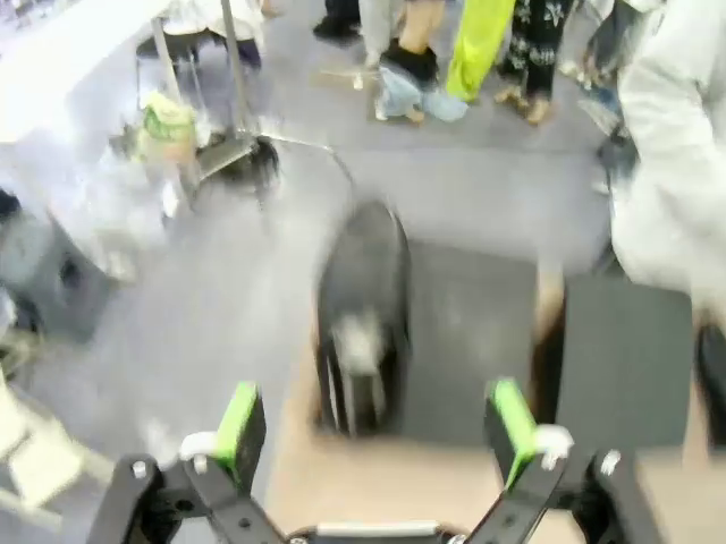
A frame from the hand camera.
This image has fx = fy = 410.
- Depth reading at the stand located at (477, 341) (meters)? Just the number.
= 0.42
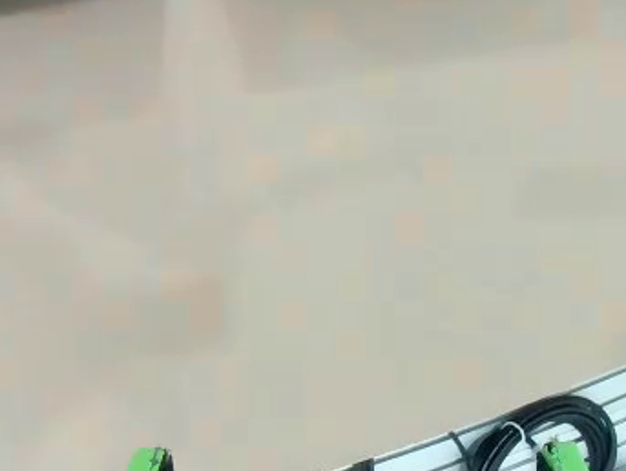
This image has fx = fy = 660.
- Depth reading at the point at (300, 387) (meters)? Just the number.
= 0.39
